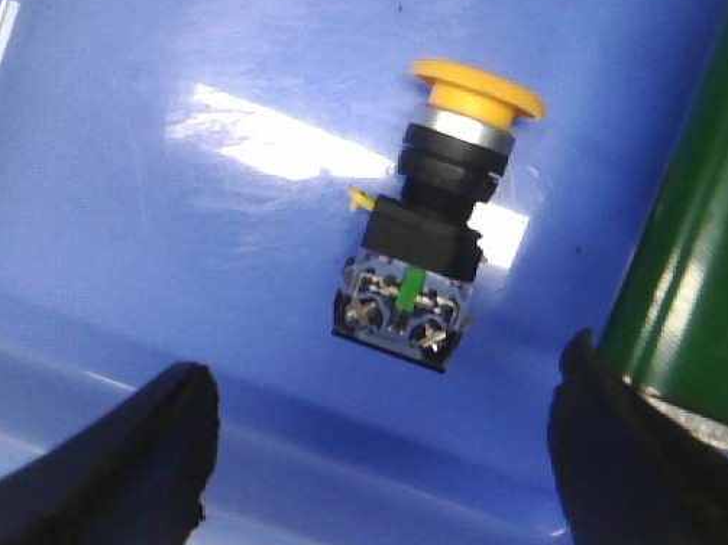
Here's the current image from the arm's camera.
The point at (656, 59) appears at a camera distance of 8.2 inches.
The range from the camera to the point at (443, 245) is 7.3 inches.
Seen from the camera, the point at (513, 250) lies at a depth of 8.5 inches.
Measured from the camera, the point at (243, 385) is 8.7 inches away.
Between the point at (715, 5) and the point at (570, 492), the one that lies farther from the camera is the point at (715, 5).
